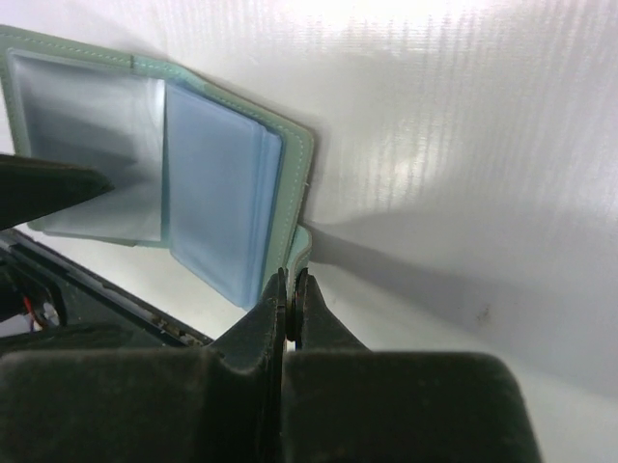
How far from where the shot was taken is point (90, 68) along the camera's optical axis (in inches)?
6.32

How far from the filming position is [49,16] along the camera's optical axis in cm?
21.3

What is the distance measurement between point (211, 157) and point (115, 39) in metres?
0.089

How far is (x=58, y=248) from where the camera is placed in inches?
13.46

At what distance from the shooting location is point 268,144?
0.471 ft

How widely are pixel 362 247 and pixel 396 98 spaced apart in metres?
0.057

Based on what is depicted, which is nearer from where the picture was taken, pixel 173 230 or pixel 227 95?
pixel 227 95

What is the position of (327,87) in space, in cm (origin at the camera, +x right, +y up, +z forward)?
(0.6, 5.2, 13.3)

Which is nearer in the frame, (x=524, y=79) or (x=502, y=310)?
(x=524, y=79)

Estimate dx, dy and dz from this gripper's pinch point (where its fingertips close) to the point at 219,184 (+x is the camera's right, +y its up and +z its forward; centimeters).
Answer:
(-3.4, 4.1, 1.7)

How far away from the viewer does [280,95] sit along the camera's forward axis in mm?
145

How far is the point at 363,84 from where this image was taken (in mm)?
125

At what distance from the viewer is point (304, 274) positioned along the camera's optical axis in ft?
0.463

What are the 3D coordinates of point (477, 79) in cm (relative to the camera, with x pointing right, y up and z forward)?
(4.7, 4.4, 10.6)

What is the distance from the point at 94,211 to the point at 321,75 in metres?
0.132

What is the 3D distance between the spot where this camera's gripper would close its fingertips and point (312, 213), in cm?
3.0

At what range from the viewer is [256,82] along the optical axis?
150mm

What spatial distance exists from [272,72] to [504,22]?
0.080 meters

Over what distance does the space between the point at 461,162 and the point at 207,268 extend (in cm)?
13.3

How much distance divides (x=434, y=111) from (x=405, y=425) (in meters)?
0.105

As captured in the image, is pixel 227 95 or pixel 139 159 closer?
pixel 227 95

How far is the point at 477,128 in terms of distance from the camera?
0.111 metres

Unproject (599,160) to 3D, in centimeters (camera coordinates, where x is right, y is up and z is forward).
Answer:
(7.5, 1.9, 9.8)

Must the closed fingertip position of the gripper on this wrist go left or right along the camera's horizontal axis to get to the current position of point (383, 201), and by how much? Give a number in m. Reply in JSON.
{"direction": "right", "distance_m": 0.032}

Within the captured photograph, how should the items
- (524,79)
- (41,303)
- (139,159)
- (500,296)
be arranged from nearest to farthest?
(524,79), (500,296), (139,159), (41,303)

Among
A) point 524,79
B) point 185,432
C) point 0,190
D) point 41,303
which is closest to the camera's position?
point 185,432

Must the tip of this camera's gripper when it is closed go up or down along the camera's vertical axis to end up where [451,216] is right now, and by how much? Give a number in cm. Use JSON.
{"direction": "up", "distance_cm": 2.5}
